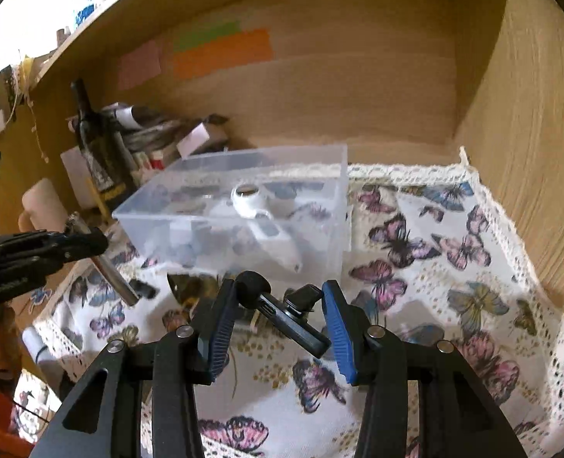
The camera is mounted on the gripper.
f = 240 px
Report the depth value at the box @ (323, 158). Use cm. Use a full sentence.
Along the camera's viewing axis, the box @ (323, 158) is 29.0 cm out.

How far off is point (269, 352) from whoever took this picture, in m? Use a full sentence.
The distance from the camera to point (269, 352) is 0.165 m.

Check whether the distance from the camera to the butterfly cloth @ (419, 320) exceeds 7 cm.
Yes.

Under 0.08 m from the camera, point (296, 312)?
No.

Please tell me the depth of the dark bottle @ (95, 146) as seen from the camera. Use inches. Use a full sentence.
The dark bottle @ (95, 146) is at a depth of 11.8 in.

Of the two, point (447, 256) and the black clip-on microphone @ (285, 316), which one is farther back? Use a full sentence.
Of the pair point (447, 256) and the black clip-on microphone @ (285, 316), the one farther out is point (447, 256).

